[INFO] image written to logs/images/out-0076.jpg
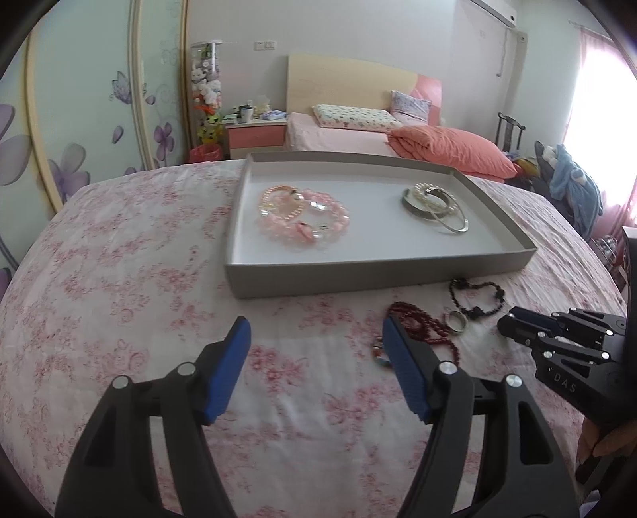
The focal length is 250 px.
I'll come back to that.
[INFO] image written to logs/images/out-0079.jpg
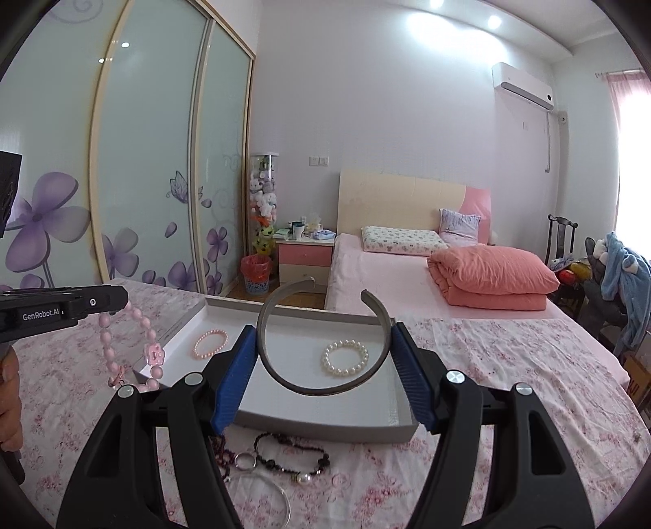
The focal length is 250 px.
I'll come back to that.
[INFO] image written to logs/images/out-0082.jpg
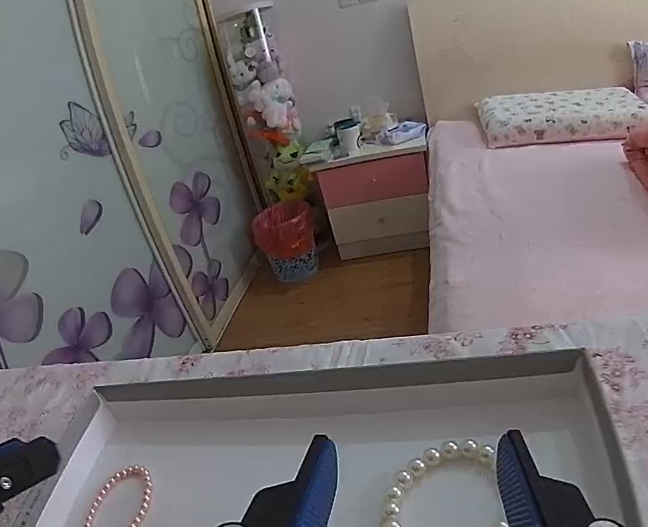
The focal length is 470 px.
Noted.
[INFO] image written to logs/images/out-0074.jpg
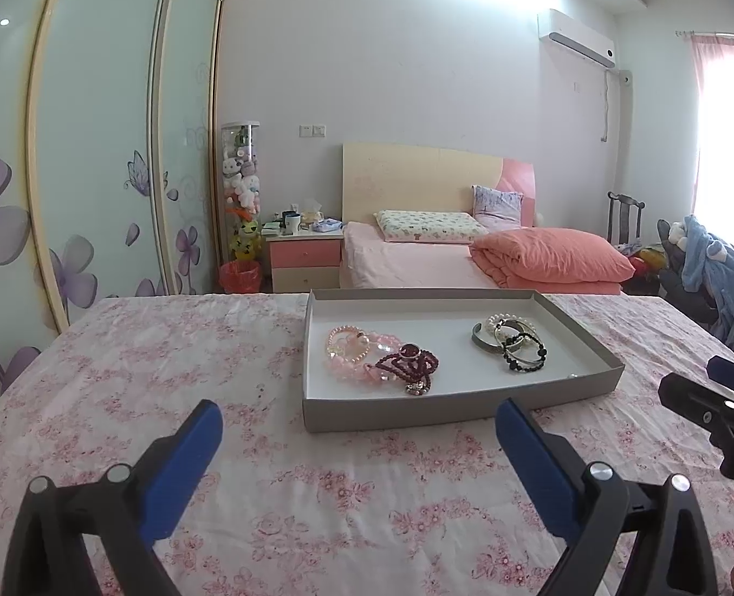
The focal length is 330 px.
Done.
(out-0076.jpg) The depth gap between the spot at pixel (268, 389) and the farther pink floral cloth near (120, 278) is 4.2 cm.
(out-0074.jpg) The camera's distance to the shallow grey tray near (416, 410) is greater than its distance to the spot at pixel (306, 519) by 7.0 cm.
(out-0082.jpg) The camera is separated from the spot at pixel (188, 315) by 167.2 cm.
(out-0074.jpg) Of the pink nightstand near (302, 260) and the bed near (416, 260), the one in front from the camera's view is the bed.
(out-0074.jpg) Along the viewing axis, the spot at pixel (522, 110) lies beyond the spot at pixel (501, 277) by 72.0 cm.
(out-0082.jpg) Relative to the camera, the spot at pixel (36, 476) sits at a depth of 17.1 cm.
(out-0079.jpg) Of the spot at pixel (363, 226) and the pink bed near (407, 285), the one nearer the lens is the pink bed near (407, 285).
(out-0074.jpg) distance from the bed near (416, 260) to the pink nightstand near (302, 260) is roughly 73.8 cm
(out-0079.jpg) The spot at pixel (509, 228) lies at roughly 210.2 cm from the camera.
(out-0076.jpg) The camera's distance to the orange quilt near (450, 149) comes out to 101.2 cm.
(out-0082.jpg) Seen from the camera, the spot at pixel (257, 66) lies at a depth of 184.9 cm.
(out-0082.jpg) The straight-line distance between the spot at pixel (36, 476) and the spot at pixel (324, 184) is 177.1 cm.
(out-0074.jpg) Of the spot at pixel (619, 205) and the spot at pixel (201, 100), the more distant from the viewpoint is the spot at pixel (619, 205).
